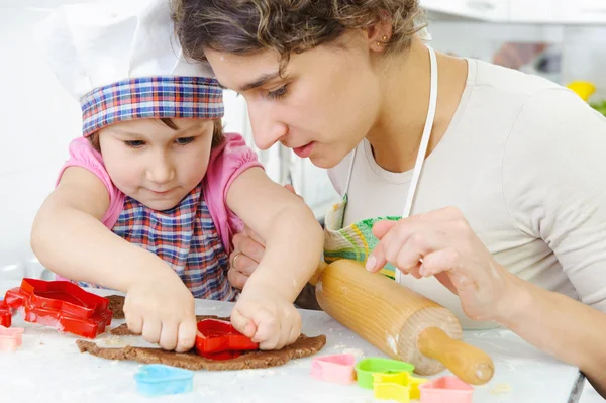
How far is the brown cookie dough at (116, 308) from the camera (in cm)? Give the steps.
Edges: (115, 294), (115, 318)
Actual span across the line of sight ≈ 3.1 cm
Span in the image = 318 − 294 = 24 px
Focal length ≈ 800 px
Depth = focal length × actual span ÷ span in the image = 800 × 3.1 ÷ 24 = 103.3 cm
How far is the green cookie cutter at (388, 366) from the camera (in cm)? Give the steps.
Edges: (357, 383), (411, 364)
Actual span across the line of sight ≈ 5.9 cm
Span in the image = √((411 − 357)² + (383 − 364)²) = 57 px
Depth = focal length × actual span ÷ span in the image = 800 × 5.9 ÷ 57 = 82.8 cm
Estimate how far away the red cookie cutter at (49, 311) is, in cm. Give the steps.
Edges: (4, 299), (112, 314)
Actual span across the line of sight ≈ 13.0 cm
Span in the image = √((112 − 4)² + (314 − 299)²) = 109 px
Depth = focal length × actual span ÷ span in the image = 800 × 13.0 ÷ 109 = 95.4 cm
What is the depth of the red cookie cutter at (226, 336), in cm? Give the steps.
Edges: (195, 338), (258, 345)
Actual span across the line of sight ≈ 6.8 cm
Span in the image = √((258 − 195)² + (345 − 338)²) = 63 px
Depth = focal length × actual span ÷ span in the image = 800 × 6.8 ÷ 63 = 86.3 cm
